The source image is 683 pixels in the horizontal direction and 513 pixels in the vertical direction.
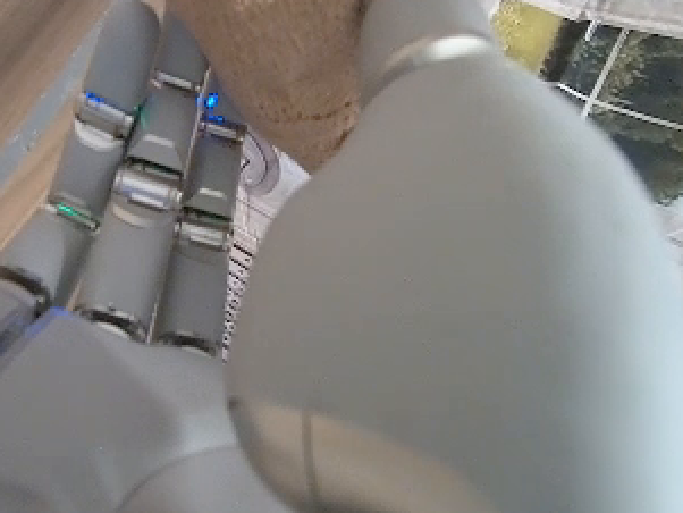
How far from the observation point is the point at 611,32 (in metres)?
0.596

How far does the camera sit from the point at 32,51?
246 millimetres

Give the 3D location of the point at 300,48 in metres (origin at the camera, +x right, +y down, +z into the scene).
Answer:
(-0.009, -0.041, 0.106)

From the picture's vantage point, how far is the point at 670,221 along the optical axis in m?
0.560

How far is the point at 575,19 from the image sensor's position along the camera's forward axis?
23.88 inches

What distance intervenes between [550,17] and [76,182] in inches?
24.50

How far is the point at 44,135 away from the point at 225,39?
0.246m

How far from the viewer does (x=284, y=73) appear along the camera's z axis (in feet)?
0.357

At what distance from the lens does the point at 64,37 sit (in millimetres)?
262

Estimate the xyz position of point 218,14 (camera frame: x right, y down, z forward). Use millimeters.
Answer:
(-25, -46, 98)

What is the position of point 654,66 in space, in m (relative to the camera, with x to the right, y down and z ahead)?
(0.299, -0.177, 0.581)

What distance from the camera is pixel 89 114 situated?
106 mm

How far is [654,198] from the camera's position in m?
0.564

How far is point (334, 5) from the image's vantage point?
101 millimetres
